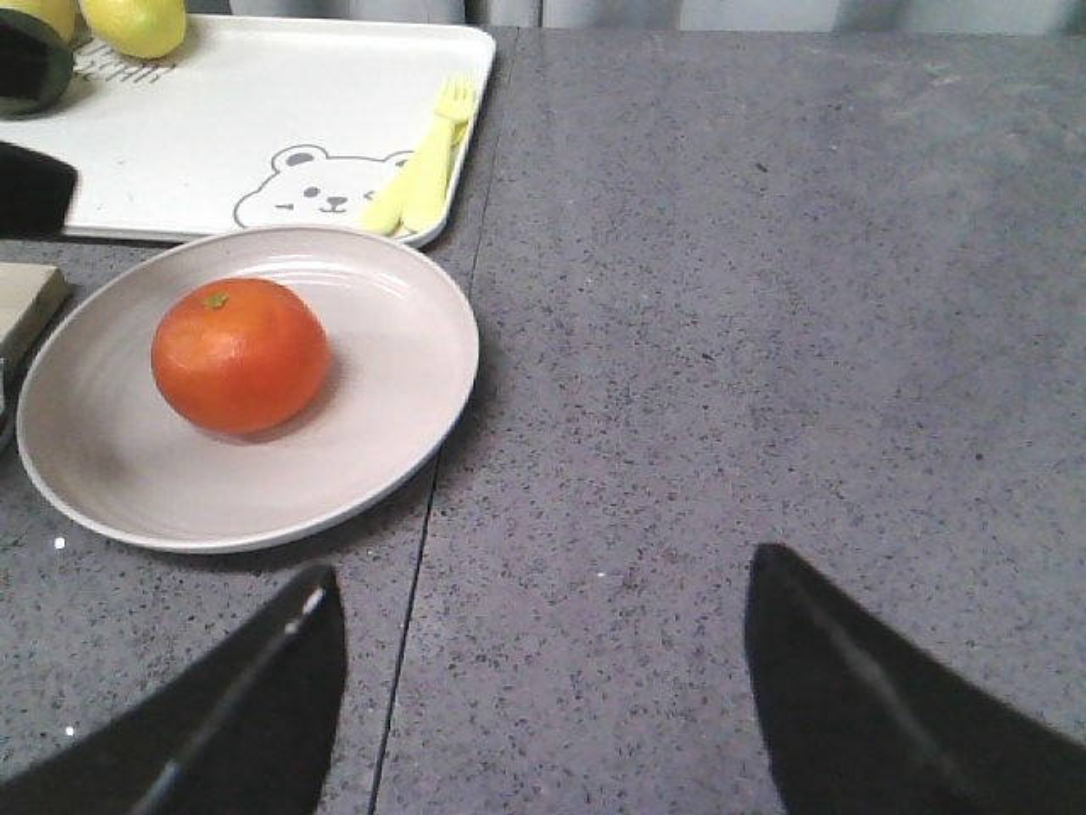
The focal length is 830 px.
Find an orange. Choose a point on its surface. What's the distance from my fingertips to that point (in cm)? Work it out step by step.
Where the fingertips would meet: pixel (558, 617), depth: about 11.7 cm
Orange: pixel (240, 354), depth: about 35.1 cm
Forward = object depth - fingertip depth = 35.1 - 11.7 = 23.4 cm
Right of the fingertips: about -12.7 cm
Down from the fingertips: about -4.6 cm
Total distance = sqrt(forward^2 + right^2 + down^2) = sqrt(23.4^2 + (-12.7)^2 + (-4.6)^2) = 27.0 cm
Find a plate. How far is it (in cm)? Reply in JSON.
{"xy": [392, 340], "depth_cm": 41.8}
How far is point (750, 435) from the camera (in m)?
0.376
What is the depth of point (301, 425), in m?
0.385
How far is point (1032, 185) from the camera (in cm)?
51.1
